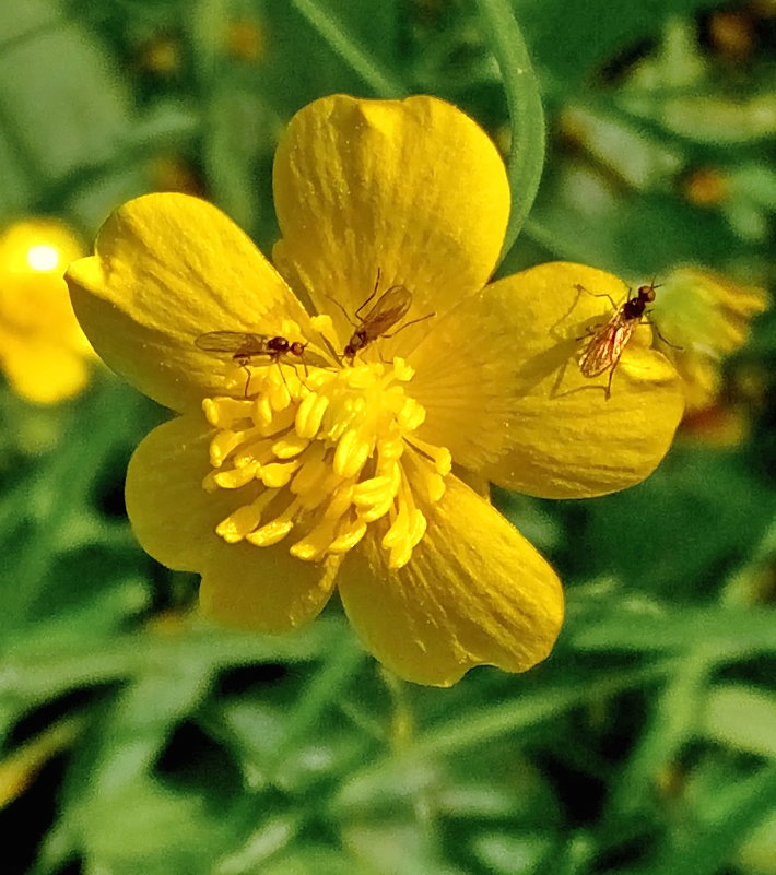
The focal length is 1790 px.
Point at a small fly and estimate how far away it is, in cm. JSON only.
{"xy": [614, 334], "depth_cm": 6.7}
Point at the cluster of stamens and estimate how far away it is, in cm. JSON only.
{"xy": [324, 457], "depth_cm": 6.9}
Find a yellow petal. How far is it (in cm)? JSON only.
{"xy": [543, 387], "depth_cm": 6.7}
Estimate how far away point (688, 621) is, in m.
0.084
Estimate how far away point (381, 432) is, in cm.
6.8
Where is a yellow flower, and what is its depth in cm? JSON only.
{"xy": [378, 415], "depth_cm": 6.8}
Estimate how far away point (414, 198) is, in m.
0.065
